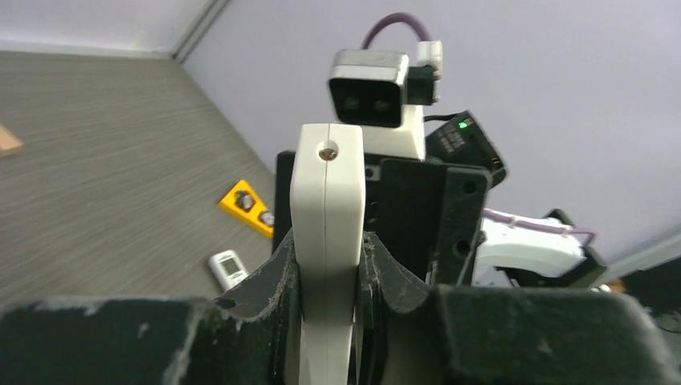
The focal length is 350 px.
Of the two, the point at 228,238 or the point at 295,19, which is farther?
the point at 295,19

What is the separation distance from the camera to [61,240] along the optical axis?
1.357ft

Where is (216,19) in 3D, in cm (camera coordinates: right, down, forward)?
(-29.7, -41.6, 82.3)

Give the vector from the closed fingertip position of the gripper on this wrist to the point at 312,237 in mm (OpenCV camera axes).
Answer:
(-5, -6, -52)

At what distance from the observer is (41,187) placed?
0.432m

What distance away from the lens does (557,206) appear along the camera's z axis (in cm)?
74.8

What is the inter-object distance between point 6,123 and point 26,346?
0.589 metres

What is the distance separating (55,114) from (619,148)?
99.6 cm

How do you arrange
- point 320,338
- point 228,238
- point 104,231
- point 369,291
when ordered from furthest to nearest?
point 228,238
point 104,231
point 320,338
point 369,291

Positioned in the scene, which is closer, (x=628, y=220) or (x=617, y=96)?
(x=617, y=96)

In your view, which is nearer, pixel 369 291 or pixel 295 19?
pixel 369 291

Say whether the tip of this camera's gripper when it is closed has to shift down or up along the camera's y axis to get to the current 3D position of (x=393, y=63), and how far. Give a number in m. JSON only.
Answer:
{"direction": "up", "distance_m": 0.087}

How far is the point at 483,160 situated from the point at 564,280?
0.916 ft

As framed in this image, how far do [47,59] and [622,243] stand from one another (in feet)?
3.747

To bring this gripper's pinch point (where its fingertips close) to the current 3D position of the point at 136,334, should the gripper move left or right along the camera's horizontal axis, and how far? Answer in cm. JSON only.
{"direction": "left", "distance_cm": 1.6}

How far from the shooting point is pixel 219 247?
23.36 inches

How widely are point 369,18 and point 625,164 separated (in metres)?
0.604

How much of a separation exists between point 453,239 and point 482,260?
8.48 inches

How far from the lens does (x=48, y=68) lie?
1.782 ft

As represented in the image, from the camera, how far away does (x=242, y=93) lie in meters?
0.862

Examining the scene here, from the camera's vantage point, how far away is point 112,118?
22.82 inches

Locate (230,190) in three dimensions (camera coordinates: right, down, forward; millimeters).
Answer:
(-222, -6, 702)

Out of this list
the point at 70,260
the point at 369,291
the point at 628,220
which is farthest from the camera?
the point at 628,220

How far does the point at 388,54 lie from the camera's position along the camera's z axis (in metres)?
0.188

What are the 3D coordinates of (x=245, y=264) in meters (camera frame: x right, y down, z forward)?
(-0.169, 0.126, 0.616)

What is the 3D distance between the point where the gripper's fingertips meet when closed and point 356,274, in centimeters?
4.1

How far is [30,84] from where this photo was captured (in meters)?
0.503
